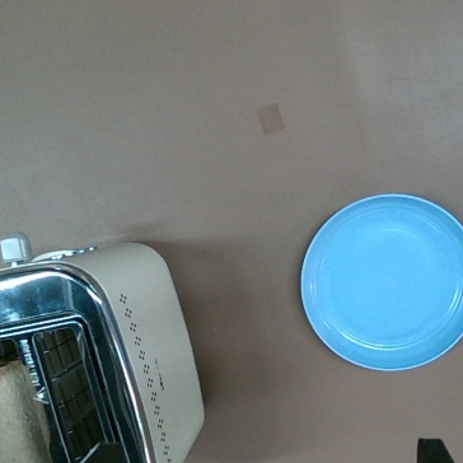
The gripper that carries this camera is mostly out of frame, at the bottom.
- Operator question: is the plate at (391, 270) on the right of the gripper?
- Yes.
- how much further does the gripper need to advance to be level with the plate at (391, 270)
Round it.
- Roughly 0.39 m.
